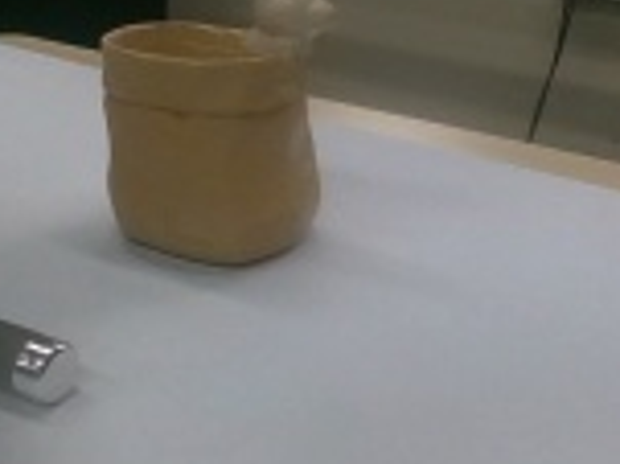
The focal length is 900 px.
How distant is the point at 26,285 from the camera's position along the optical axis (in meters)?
0.32

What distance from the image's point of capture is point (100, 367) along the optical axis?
0.28 m

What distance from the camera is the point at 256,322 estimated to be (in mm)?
305

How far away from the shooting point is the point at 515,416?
0.848 ft

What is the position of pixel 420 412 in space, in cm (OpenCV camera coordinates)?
(3.3, 5.3, 26.0)

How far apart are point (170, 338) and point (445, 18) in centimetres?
135.4

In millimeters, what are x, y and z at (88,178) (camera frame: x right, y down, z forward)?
(-103, -25, 420)

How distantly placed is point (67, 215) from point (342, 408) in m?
0.17

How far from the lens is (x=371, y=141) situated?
0.48m

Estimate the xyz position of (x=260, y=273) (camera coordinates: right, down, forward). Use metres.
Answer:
(-0.018, 0.016, 0.336)

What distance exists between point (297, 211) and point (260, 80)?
0.181 ft

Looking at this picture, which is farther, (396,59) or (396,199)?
(396,59)

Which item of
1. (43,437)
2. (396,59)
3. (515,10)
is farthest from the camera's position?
(396,59)

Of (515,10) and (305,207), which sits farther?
(515,10)

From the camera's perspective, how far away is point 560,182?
0.43 meters

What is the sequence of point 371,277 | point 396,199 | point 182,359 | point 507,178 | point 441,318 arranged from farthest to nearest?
point 507,178 > point 396,199 > point 371,277 > point 441,318 > point 182,359

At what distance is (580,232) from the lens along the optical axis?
38.4 cm

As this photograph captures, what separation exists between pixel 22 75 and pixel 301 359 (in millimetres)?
367

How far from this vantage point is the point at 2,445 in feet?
0.79

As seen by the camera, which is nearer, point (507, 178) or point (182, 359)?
point (182, 359)

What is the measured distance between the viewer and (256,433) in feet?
0.81

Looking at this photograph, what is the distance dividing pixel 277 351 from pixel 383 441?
2.19 inches

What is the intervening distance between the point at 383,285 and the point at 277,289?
40 mm
